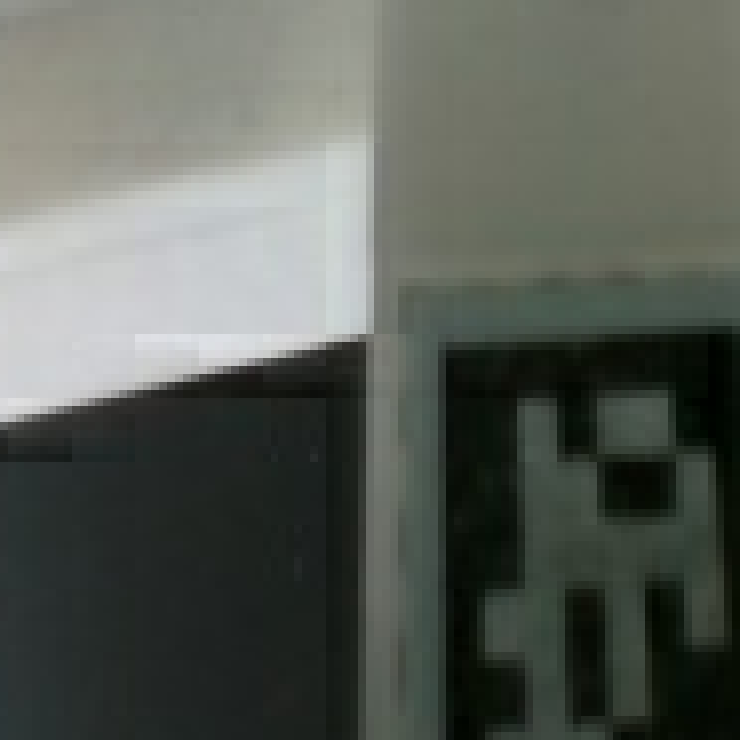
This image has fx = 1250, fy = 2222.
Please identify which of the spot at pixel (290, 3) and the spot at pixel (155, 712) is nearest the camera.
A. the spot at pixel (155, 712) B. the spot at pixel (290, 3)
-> B
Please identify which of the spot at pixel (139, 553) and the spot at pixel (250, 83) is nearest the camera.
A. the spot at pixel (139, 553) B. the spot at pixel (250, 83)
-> B
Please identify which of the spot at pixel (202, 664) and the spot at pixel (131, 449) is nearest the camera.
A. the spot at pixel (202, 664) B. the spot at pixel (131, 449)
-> B
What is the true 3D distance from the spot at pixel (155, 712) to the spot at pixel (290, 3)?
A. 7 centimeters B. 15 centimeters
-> B
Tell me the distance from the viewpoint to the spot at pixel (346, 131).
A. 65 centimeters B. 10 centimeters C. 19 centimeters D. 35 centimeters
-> C
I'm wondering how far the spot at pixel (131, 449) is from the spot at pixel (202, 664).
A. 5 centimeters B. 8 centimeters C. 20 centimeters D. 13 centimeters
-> A
